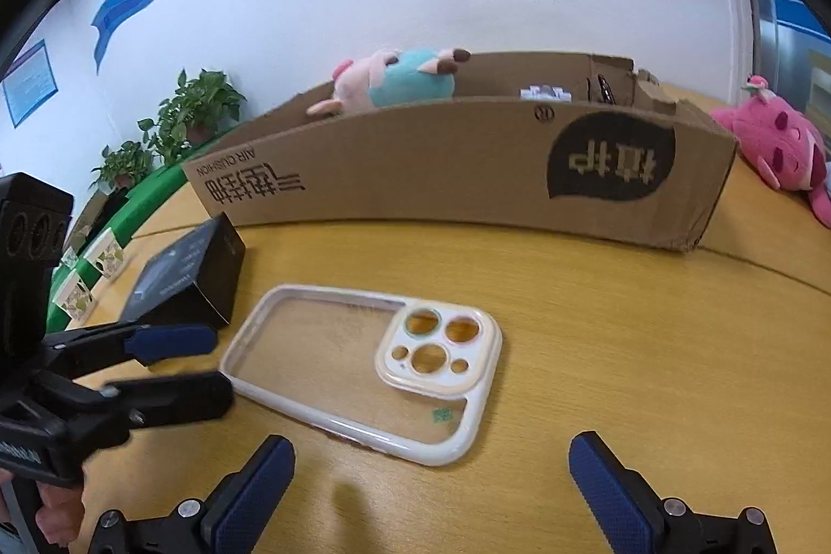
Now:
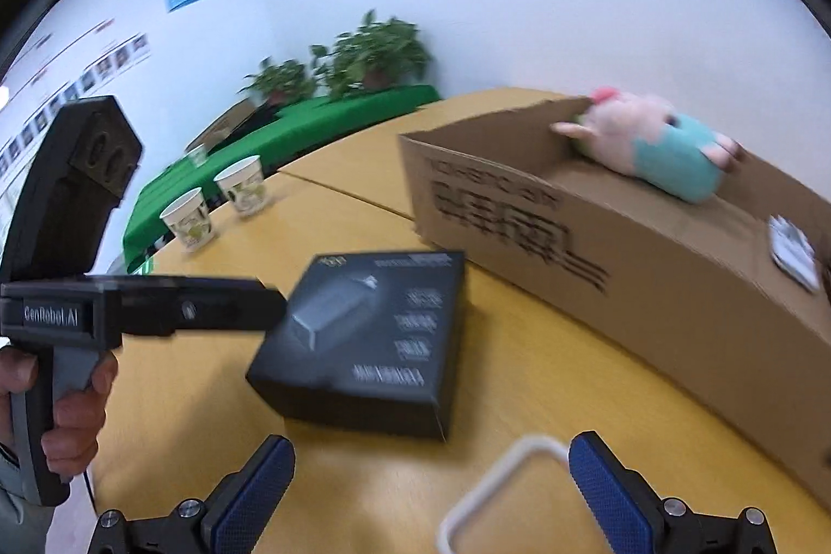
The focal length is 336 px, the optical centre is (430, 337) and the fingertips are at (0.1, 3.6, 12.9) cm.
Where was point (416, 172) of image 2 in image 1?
[197, 182]
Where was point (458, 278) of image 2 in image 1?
[219, 228]
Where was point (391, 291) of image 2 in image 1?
[181, 250]
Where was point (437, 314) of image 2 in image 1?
[201, 247]
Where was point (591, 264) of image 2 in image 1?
[288, 176]
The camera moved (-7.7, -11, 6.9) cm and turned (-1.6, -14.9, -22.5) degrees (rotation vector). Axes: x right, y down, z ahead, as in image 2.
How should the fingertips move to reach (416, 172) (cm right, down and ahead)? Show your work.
Match in image 1: (197, 182)
Lens distortion: too large to triangulate
Depth ≈ 21.6 cm
Right of the camera ≈ -1.0 cm
Down from the camera ≈ -11.6 cm
Offset = (right, down, depth) − fingertips = (-1.0, -11.6, 21.6) − (0.1, 3.6, 12.9) = (-1.1, -15.2, 8.7) cm
Between the fingers? no
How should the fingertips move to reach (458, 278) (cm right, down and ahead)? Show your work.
Match in image 1: (219, 228)
Lens distortion: too large to triangulate
Depth ≈ 17.5 cm
Right of the camera = (x − centre x) × depth ÷ focal length = (458 − 430) × 17.5 ÷ 336 = 1.5 cm
Down from the camera = (y − centre y) × depth ÷ focal length = (278 − 337) × 17.5 ÷ 336 = -3.1 cm
Offset = (right, down, depth) − fingertips = (1.5, -3.1, 17.5) − (0.1, 3.6, 12.9) = (1.4, -6.7, 4.6) cm
Between the fingers? no
